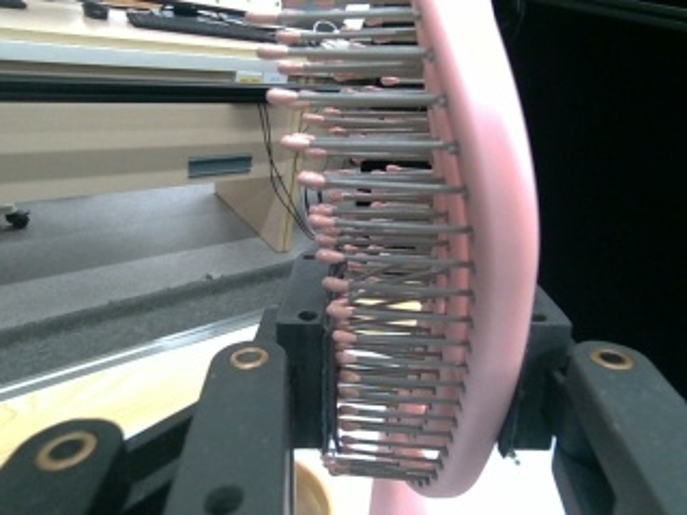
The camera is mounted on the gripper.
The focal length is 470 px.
What's the distance to pixel (647, 243) from the camera position, in cm?
Estimated at 95.2 centimetres.

depth from camera for pixel (666, 245)
Measure in cm.
I'd estimate 92.4 centimetres.

What's the distance between pixel (449, 481) and pixel (185, 355), in cm?
approx 44.0 centimetres

How far does pixel (153, 131) lie from the point of view of this shot, in cm?
Pixel (153, 131) sits about 131.6 centimetres away.

How far is it from pixel (162, 22) over to pixel (666, 245), in cm?
I get 142.9 centimetres.

Can you tell how far pixel (449, 481) is from the camera, in cm?
Close to 8.7 centimetres.

